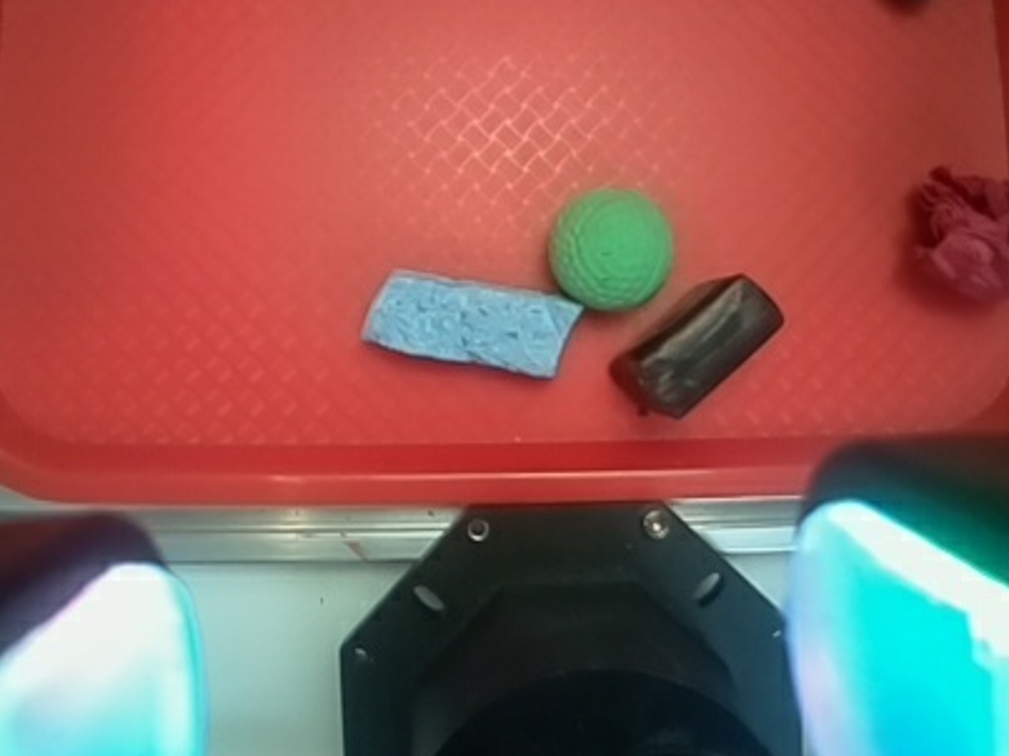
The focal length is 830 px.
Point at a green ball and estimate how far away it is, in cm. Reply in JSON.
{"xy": [612, 249], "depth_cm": 26.8}
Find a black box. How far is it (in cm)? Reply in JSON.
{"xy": [697, 344], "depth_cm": 24.8}
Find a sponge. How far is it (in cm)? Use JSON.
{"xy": [469, 324], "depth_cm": 27.5}
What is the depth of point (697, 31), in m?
0.302
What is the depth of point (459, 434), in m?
0.289
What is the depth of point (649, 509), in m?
0.273
